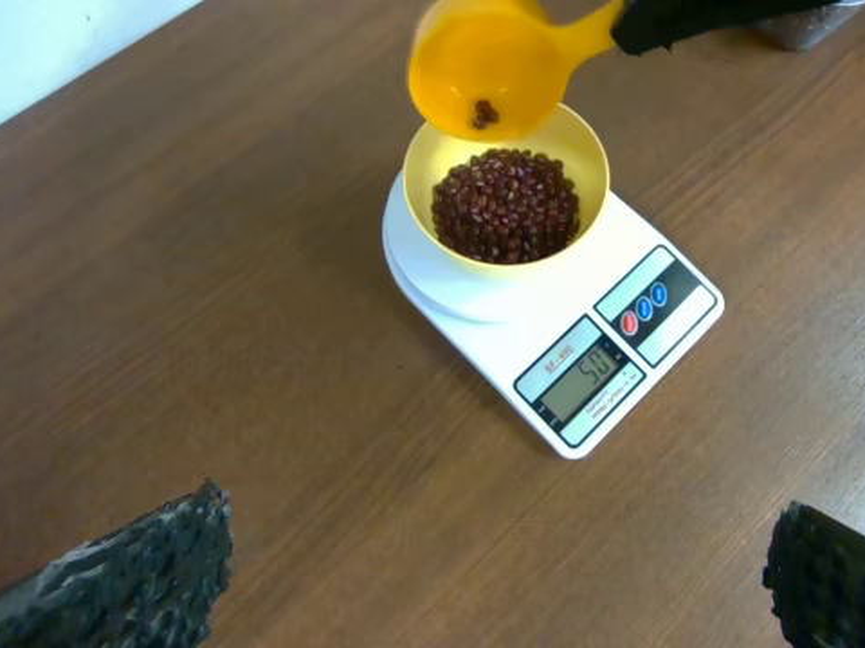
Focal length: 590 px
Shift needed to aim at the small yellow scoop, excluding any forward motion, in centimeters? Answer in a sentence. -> The lateral and vertical move bringing the gripper in line with the small yellow scoop is 0.6 centimeters left and 6.4 centimeters up.
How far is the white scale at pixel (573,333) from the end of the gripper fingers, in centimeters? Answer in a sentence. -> The gap between the jaw tips and the white scale is about 28.3 centimeters.
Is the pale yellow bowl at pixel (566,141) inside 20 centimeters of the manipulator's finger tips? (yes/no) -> No
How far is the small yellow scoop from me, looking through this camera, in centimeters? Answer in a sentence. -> In camera coordinates, the small yellow scoop has a depth of 23.5 centimeters.
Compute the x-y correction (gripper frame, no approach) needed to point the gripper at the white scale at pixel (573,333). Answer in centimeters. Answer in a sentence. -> Aligning the claw with the white scale at pixel (573,333) in gripper coordinates takes 4.1 centimeters right and 9.8 centimeters down.
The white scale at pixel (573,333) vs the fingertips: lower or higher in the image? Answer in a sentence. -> The white scale at pixel (573,333) is higher in the image.
